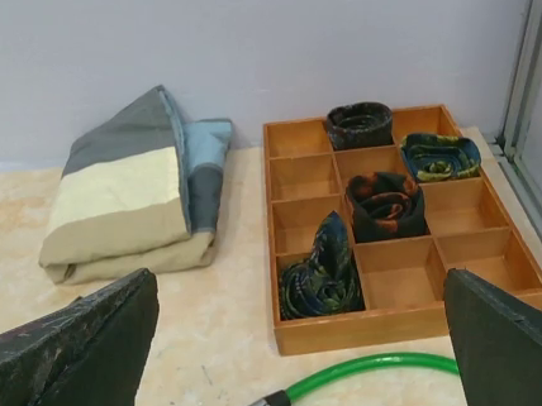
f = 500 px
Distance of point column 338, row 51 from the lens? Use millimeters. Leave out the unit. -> 665
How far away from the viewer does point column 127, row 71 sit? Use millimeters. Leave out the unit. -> 692
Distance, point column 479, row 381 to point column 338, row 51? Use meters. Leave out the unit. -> 0.605
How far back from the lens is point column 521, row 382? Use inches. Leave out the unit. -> 3.6
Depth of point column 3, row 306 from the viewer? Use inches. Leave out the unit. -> 22.7
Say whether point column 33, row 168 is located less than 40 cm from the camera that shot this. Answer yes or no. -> No.
